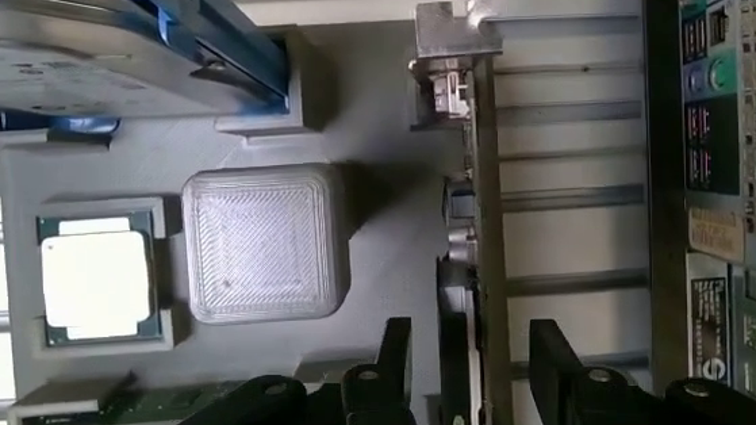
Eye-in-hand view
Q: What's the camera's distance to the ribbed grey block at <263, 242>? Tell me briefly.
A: The ribbed grey block at <263, 242> is at a depth of 95 mm.
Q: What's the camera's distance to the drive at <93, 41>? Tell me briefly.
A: The drive at <93, 41> is at a depth of 110 mm.
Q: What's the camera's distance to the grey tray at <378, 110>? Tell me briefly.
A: The grey tray at <378, 110> is at a depth of 236 mm.
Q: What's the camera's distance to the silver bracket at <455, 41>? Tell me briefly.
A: The silver bracket at <455, 41> is at a depth of 118 mm.
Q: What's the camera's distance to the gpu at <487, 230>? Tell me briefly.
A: The gpu at <487, 230> is at a depth of 163 mm.
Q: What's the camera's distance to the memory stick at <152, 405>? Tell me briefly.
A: The memory stick at <152, 405> is at a depth of 222 mm.
